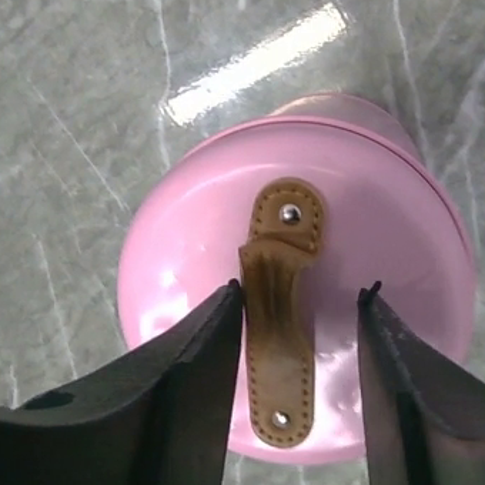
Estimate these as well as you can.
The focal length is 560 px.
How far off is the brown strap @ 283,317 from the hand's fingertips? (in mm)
about 6 mm

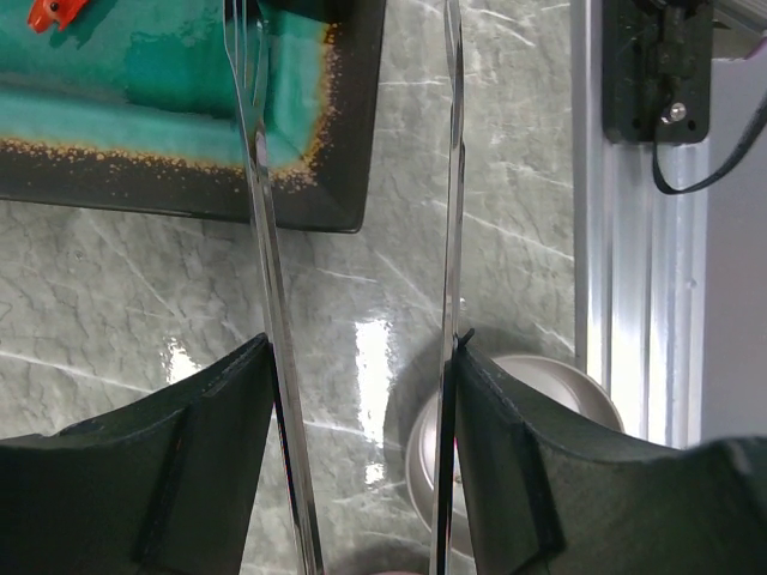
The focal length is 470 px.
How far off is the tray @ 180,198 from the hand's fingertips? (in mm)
about 102 mm

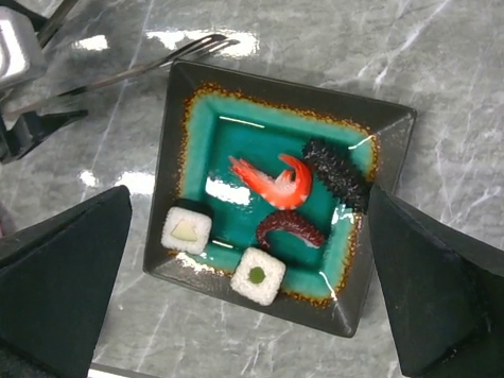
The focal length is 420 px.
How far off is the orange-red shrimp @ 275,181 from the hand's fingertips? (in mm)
about 213 mm

